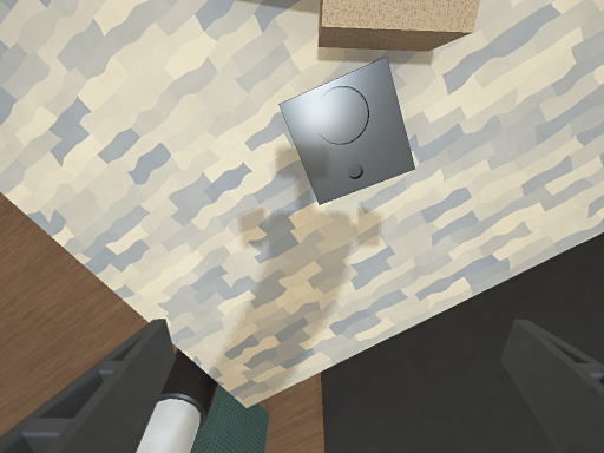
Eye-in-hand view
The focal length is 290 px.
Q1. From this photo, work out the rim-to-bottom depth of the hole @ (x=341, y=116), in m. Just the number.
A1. 0.007

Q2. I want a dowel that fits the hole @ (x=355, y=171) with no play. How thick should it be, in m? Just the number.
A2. 0.015

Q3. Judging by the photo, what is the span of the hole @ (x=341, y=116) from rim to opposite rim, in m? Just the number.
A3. 0.051

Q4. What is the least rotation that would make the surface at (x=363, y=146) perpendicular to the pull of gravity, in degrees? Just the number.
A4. 0

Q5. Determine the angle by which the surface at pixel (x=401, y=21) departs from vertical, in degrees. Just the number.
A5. 90

